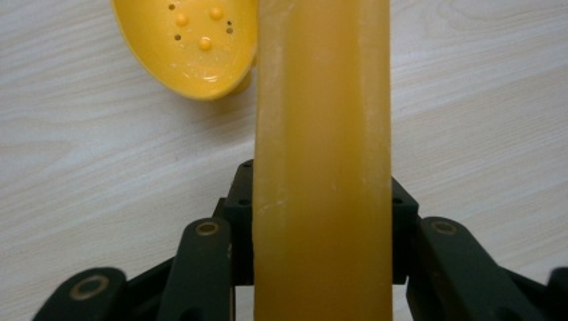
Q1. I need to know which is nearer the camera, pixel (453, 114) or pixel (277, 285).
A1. pixel (277, 285)

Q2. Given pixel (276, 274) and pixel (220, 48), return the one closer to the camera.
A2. pixel (276, 274)

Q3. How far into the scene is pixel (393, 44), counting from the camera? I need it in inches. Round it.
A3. 8 inches

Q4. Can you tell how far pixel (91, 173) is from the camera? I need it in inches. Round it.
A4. 7 inches

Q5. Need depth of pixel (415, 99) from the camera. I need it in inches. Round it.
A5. 8 inches

